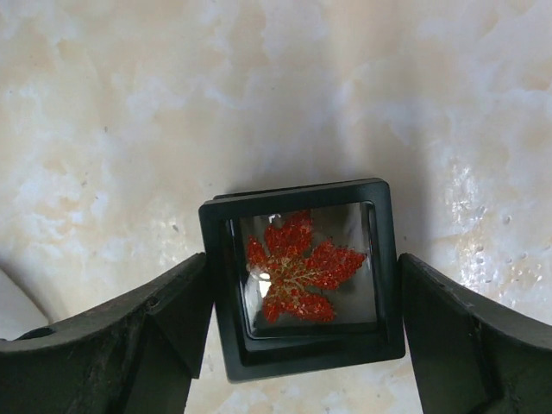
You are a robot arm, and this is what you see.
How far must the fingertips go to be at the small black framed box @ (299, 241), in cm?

About 1.0 cm straight-line.

